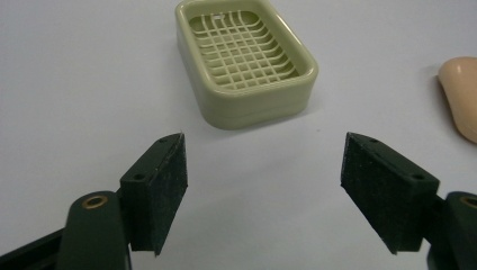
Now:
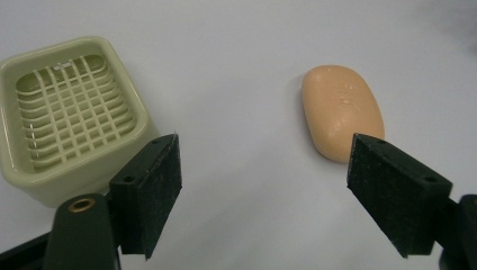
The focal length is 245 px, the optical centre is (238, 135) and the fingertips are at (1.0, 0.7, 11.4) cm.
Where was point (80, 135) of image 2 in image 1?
[246, 72]
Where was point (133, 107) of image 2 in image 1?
[297, 56]
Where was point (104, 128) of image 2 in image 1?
[265, 71]
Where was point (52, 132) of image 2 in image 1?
[221, 65]
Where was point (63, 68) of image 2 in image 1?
[222, 18]
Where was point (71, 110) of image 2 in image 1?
[234, 52]
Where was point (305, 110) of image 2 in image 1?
[447, 94]
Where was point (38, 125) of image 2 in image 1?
[209, 58]
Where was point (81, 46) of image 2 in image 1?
[243, 1]
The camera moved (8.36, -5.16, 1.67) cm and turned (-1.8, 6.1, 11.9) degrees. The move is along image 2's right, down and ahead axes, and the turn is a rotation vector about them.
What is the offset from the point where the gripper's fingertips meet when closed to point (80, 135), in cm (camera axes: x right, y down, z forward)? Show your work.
In image 1: (246, 72)
Lens distortion: small
Without the rotation = (246, 72) rotated by (1.8, -6.1, -11.9) degrees = (206, 66)
Disparity in x = 206 - 80 = 126 px
Pixels from centre = 206 - 238 = -32 px
Depth = (focal length × move right - pixels from centre × move ahead) / disparity = (245 × 8.36 - (-32) × 1.67) / 126 = (2048.2 - (-53.44)) / 126 = 2101.64 / 126 = 16.7 cm
Right of the camera = (x - centre x) × depth / focal length = (80 - 238) × 16.7 / 245 = -10.8 cm
Down from the camera = (y - centre y) × depth / focal length = (135 - 135) × 16.7 / 245 = 0.0 cm
From the fingertips = (right, down, depth) - fingertips = (-10.8, 0.0, 16.7) - (1.0, 0.7, 11.4) = (-11.8, -0.7, 5.3) cm
Between the fingers? no
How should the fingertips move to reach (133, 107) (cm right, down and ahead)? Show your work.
In image 1: (297, 56)
Lens distortion: small
Without the rotation = (297, 56) rotated by (1.8, -6.1, -11.9) degrees = (253, 41)
Disparity in x = 253 - 133 = 120 px
Pixels from centre = 253 - 238 = 15 px
Depth = (focal length × move right - pixels from centre × move ahead) / disparity = (245 × 8.36 - 15 × 1.67) / 120 = (2048.2 - 25.05) / 120 = 2023.15 / 120 = 16.9 cm
Right of the camera = (x - centre x) × depth / focal length = (133 - 238) × 16.9 / 245 = -7.2 cm
Down from the camera = (y - centre y) × depth / focal length = (107 - 135) × 16.9 / 245 = -1.9 cm
From the fingertips = (right, down, depth) - fingertips = (-7.2, -1.9, 16.9) - (1.0, 0.7, 11.4) = (-8.2, -2.6, 5.5) cm
Between the fingers? no
